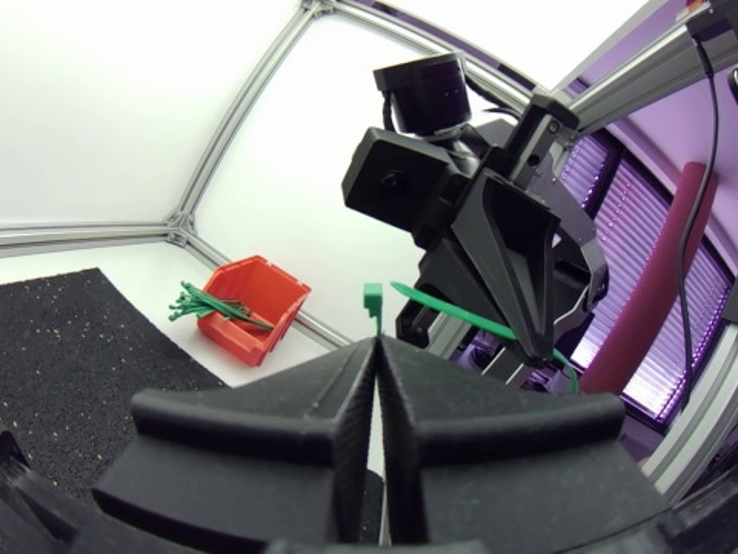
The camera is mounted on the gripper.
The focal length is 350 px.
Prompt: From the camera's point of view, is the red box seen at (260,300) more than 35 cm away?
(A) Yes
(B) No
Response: A

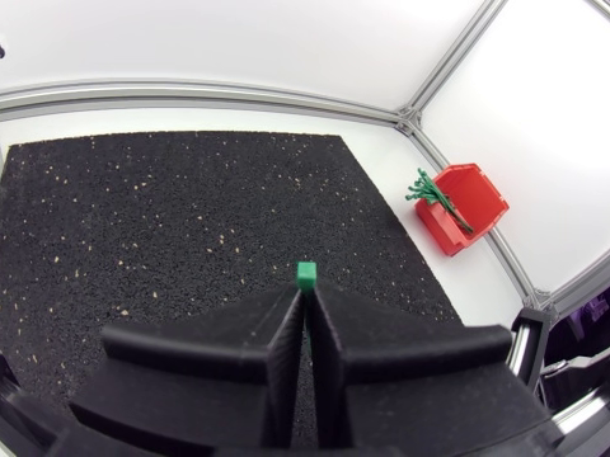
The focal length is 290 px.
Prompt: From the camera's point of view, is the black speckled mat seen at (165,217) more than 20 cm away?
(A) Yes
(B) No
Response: A

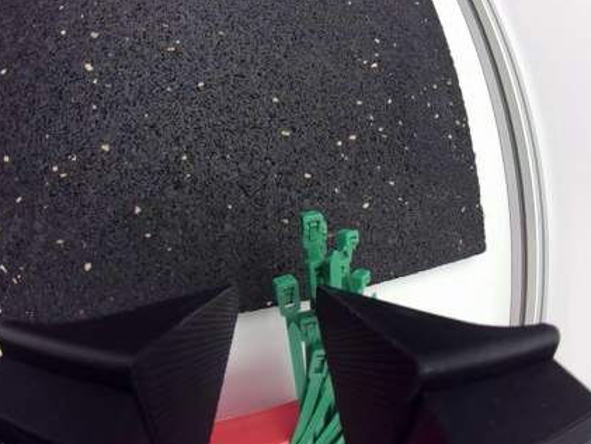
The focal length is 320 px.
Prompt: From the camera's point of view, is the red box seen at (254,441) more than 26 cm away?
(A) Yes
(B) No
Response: B

